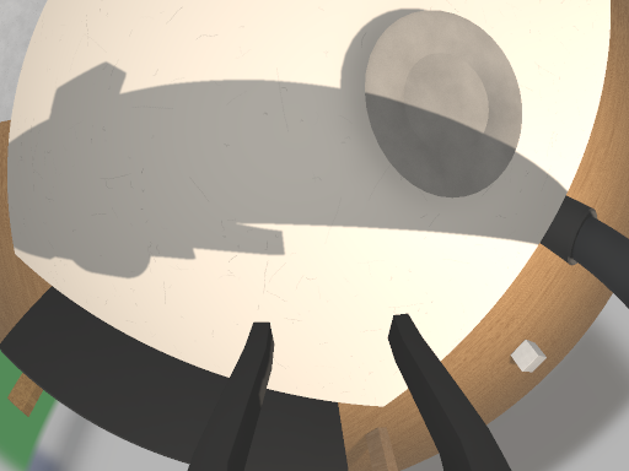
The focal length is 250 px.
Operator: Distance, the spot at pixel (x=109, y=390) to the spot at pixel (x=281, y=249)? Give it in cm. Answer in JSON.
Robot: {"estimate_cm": 37.8}
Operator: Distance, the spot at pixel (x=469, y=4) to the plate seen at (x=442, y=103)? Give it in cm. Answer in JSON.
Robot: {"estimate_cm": 10.7}
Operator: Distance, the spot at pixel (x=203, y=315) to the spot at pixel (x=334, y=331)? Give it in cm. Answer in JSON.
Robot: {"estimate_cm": 13.3}
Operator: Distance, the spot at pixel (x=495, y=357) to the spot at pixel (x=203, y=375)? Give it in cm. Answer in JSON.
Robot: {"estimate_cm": 211.9}
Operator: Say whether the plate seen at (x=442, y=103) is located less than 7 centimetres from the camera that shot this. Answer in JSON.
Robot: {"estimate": false}
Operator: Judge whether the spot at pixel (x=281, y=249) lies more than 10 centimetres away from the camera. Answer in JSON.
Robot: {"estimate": true}
